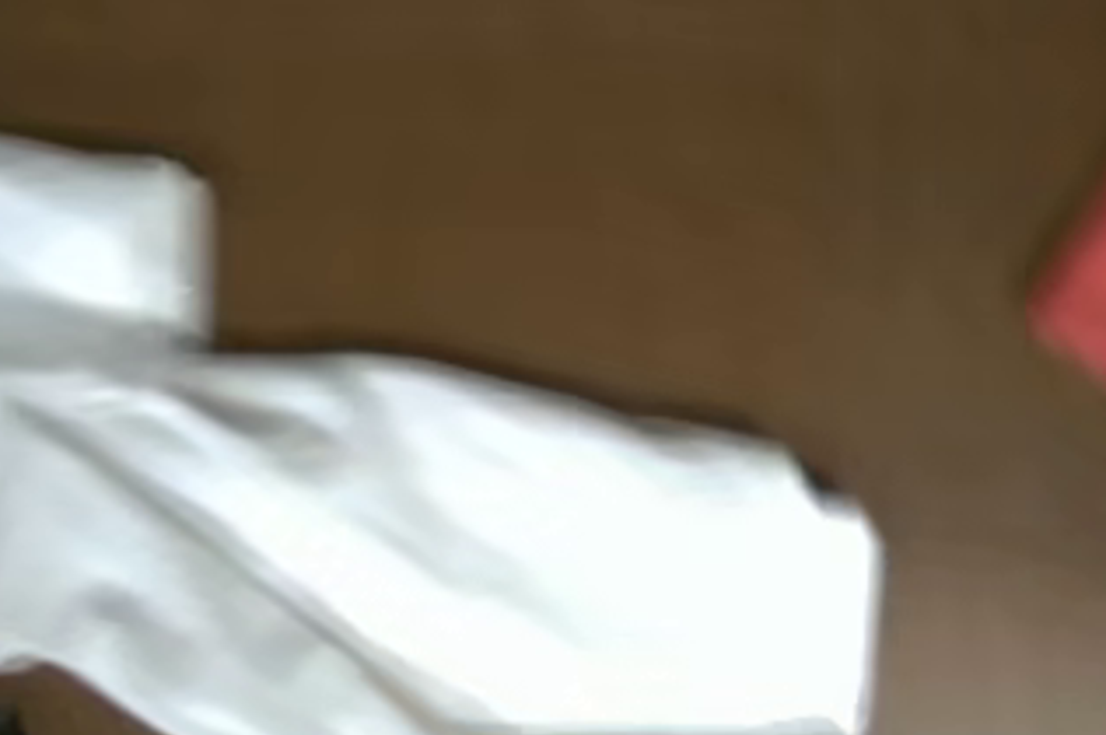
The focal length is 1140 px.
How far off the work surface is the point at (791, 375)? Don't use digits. zero centimetres
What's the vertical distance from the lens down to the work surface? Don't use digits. thirty-seven centimetres
